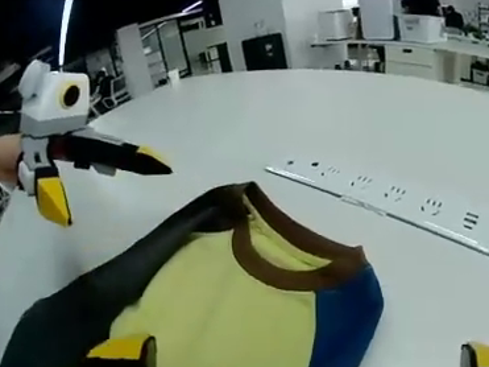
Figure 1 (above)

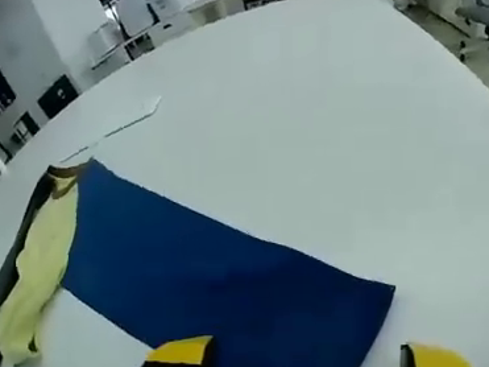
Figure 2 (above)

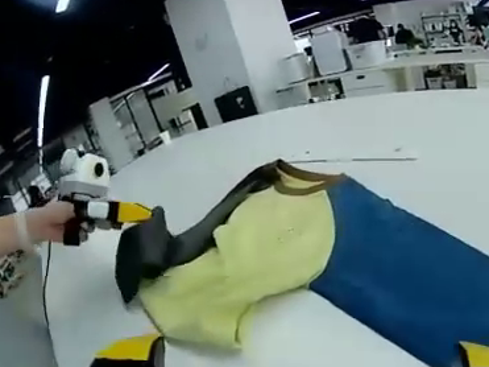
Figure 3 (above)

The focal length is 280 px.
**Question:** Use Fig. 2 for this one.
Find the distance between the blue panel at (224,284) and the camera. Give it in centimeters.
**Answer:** about 17.7 cm

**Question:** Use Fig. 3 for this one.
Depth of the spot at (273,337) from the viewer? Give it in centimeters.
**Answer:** about 21.0 cm

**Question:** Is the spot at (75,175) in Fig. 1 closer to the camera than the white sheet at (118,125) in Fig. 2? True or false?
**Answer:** false

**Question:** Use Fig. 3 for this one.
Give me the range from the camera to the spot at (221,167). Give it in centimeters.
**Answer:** about 75.0 cm

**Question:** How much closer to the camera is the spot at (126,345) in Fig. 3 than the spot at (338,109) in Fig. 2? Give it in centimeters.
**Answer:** 17.6 cm

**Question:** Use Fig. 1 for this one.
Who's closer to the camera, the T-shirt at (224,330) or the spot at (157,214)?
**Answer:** the T-shirt at (224,330)

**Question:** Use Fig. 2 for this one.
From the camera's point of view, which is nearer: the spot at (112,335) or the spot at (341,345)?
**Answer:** the spot at (341,345)

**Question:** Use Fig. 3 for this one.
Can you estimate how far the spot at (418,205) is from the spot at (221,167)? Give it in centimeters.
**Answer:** about 54.1 cm

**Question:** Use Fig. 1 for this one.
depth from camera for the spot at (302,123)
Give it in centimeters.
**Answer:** about 48.7 cm

